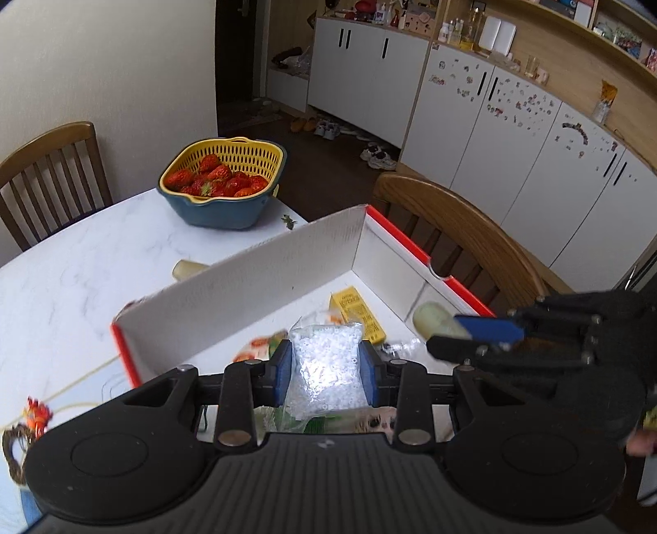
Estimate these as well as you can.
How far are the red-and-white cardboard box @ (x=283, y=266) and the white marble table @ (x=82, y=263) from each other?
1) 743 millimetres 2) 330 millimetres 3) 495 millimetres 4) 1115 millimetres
2
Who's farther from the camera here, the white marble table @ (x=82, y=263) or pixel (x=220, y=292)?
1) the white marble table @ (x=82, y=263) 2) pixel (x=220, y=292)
1
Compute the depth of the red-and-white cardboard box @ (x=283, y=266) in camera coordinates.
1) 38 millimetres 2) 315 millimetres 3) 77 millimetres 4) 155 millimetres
2
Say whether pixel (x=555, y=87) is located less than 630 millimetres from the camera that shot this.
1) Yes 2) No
2
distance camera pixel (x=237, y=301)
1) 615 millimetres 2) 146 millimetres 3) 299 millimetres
3
